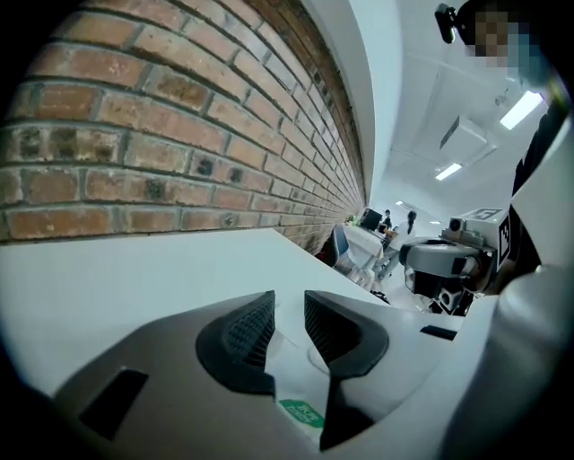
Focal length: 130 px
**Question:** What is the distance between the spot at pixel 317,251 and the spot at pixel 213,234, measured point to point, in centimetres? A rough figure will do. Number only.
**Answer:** 124

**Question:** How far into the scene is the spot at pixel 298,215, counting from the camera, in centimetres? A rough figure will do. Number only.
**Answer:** 66

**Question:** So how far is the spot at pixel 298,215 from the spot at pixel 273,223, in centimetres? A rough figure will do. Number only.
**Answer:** 18

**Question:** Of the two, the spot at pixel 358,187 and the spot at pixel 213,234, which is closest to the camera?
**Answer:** spot at pixel 213,234

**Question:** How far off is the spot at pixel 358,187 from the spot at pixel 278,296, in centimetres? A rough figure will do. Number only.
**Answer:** 189

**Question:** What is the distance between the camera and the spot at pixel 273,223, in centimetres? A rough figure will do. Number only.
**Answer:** 53

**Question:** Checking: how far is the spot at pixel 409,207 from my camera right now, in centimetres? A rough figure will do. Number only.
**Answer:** 337

